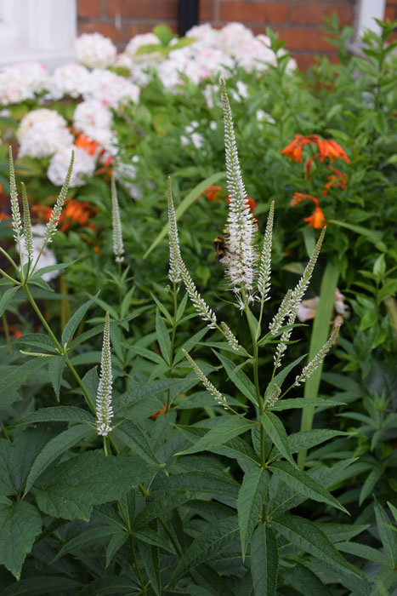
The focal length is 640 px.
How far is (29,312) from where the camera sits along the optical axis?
2.97 metres

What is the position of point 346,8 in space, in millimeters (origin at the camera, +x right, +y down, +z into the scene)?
(872, -1706, 3793)

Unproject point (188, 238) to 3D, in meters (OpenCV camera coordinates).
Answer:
(-0.03, -0.16, 1.77)

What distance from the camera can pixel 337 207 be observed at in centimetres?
179

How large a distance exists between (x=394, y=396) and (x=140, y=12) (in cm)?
275

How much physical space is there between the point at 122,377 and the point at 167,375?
26 cm

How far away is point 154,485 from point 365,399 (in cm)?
77

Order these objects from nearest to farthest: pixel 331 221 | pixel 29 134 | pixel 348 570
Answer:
pixel 348 570 → pixel 331 221 → pixel 29 134

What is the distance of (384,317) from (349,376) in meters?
0.17

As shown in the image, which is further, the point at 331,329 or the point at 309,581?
the point at 331,329

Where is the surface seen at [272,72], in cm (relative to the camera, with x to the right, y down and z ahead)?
(29, -89, 255)

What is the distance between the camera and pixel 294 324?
734 mm

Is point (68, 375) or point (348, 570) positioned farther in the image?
point (68, 375)

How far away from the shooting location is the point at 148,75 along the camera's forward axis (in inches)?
117

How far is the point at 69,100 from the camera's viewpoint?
3119 mm

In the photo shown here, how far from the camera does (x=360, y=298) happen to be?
5.23 ft

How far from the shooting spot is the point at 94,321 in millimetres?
1239

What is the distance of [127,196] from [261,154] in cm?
74

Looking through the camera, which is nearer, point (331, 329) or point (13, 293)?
point (13, 293)

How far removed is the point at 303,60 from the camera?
3.80 meters

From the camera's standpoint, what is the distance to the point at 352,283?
1674 mm

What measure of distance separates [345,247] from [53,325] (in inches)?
48.4

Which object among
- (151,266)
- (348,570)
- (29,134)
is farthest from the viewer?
(29,134)
